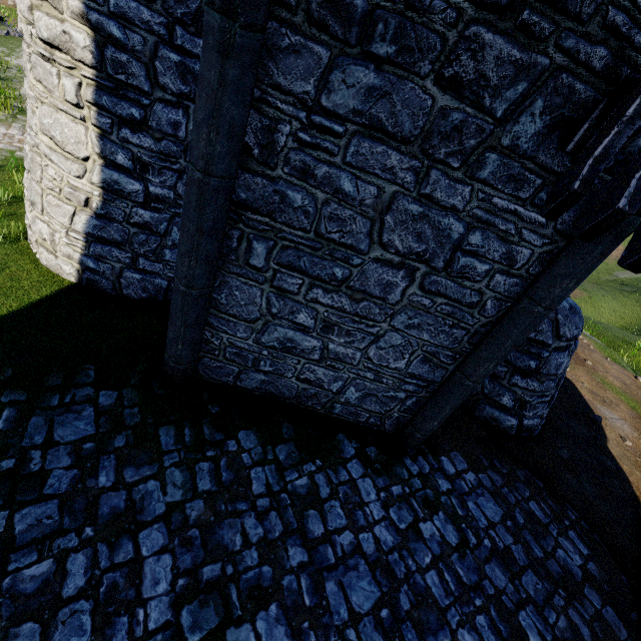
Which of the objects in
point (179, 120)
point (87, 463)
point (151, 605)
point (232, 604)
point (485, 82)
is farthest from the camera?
point (179, 120)

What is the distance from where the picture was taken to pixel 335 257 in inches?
147

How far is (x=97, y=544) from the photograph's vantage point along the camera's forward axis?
3.17m

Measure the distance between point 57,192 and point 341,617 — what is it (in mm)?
7032

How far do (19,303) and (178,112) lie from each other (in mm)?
3778

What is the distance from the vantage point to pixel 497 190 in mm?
3232

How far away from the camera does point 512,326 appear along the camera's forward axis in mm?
3982

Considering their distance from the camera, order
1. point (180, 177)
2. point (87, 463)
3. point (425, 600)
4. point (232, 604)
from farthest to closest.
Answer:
1. point (180, 177)
2. point (425, 600)
3. point (87, 463)
4. point (232, 604)

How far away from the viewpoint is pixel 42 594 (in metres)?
2.80

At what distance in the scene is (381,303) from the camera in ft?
13.4

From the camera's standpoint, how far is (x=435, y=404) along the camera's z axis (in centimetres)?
493

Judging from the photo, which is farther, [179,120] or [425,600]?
[179,120]

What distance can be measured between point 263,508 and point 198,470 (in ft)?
3.11

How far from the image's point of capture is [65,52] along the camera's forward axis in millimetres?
4180

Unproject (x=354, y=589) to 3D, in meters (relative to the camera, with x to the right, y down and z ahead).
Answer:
(0.39, 3.11, 3.71)

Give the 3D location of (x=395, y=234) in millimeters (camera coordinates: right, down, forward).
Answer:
(827, -949, 3551)

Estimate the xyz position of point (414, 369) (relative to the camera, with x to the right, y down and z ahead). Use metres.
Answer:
(1.38, 0.71, 4.71)

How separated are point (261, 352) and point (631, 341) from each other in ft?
79.7

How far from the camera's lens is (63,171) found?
4.93 metres

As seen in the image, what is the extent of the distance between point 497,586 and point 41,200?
8951mm

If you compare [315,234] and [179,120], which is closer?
[315,234]

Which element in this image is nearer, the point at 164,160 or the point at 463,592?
the point at 463,592

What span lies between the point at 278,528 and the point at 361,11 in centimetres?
517
